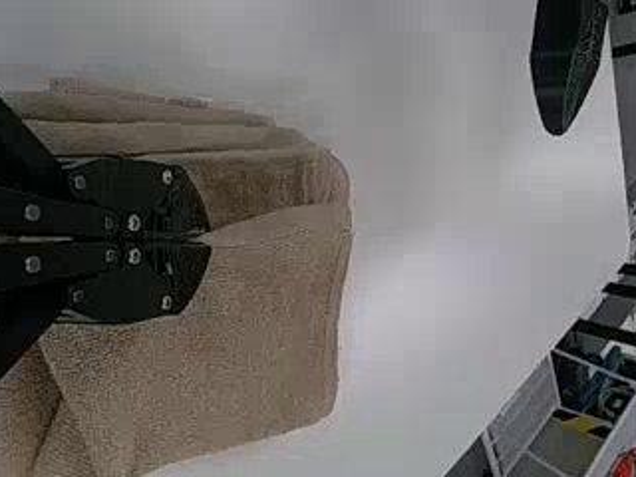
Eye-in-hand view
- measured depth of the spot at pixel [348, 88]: 33.2 cm
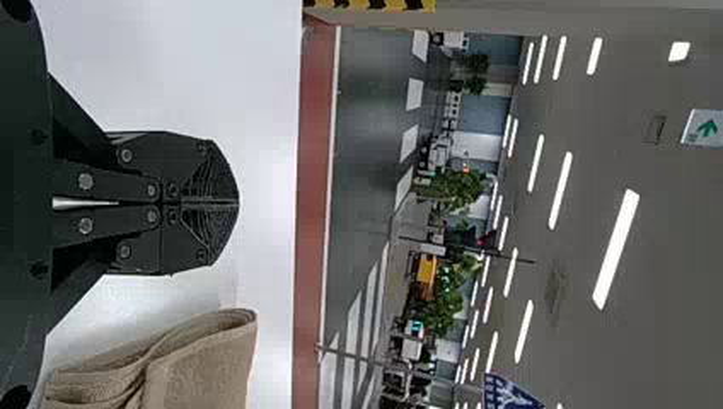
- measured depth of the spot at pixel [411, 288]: 1035.2 cm
